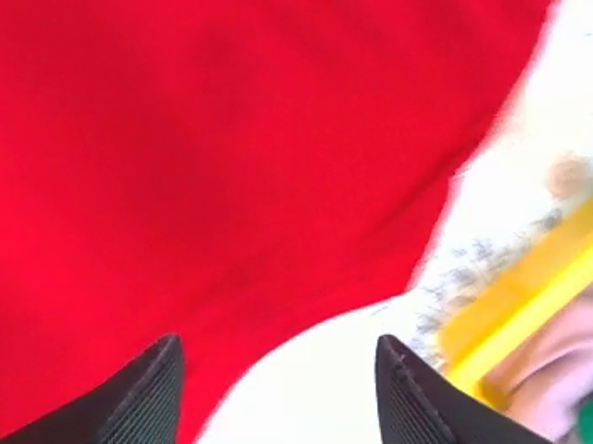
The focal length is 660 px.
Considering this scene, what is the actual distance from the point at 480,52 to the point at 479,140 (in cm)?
4.2

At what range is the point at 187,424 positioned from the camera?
33.9 cm

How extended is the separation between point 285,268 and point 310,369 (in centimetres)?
5.8

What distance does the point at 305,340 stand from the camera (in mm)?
344

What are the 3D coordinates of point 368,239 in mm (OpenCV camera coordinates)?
(36, 9, 336)

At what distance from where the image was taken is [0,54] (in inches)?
11.44

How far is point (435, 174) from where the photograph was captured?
334mm

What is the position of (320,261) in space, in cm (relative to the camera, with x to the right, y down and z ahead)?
(1.2, 2.0, 33.4)

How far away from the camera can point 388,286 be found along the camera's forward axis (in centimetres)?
34.4

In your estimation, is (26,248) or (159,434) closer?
(159,434)

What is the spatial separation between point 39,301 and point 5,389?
4.9cm

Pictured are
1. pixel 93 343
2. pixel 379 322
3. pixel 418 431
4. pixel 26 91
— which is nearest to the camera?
pixel 418 431

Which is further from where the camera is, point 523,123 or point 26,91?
point 523,123

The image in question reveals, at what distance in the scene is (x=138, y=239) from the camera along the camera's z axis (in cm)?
31.7

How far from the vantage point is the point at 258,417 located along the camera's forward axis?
348 millimetres

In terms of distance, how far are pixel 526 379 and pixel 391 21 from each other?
0.184 metres

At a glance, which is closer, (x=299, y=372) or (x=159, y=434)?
(x=159, y=434)

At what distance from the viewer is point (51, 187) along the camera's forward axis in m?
0.306

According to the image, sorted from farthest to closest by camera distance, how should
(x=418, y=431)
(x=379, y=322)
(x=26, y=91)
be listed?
(x=379, y=322)
(x=26, y=91)
(x=418, y=431)

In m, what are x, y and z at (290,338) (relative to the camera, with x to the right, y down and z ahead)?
(-0.003, 0.061, 0.340)

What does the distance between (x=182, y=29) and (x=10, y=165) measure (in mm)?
100

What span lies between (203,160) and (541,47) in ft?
0.577

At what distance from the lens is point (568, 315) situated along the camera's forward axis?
0.316m
